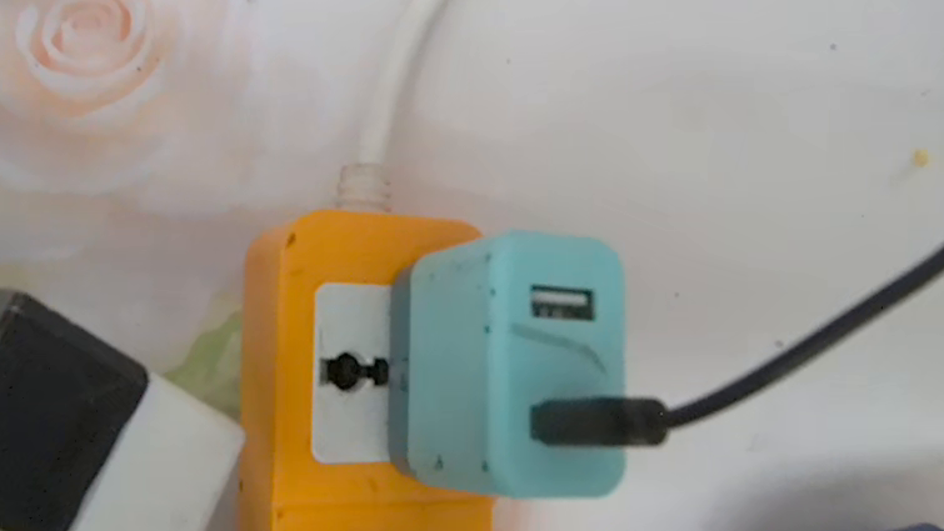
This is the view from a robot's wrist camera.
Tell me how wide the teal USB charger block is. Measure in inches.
Roughly 1.7 inches.
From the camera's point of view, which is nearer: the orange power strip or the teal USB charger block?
That's the teal USB charger block.
